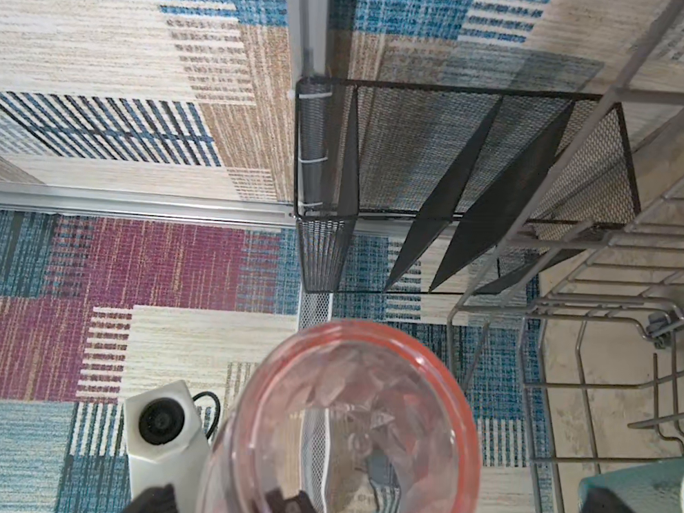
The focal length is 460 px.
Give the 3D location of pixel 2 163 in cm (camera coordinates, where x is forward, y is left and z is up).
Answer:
(68.9, 47.1, 12.3)

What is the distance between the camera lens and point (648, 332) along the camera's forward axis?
0.435 metres

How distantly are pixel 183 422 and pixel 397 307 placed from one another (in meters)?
0.571

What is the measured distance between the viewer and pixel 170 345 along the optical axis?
76.6 centimetres

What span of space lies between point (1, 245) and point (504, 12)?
31.93 inches

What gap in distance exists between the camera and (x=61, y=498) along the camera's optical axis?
707 millimetres

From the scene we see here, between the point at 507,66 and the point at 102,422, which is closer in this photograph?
the point at 507,66

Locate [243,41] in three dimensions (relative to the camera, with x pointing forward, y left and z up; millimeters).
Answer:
(422, 86, 181)

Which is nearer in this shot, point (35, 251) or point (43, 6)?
point (43, 6)

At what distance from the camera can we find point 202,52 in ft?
1.434

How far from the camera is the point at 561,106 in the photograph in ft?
1.407

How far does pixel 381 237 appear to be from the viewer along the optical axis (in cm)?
82.7

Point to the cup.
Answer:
(338, 482)

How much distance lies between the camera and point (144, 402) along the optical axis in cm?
25.3

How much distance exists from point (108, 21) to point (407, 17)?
251 millimetres

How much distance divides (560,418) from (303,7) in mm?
614

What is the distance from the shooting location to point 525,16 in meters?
0.374

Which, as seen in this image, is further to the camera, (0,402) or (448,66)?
(0,402)
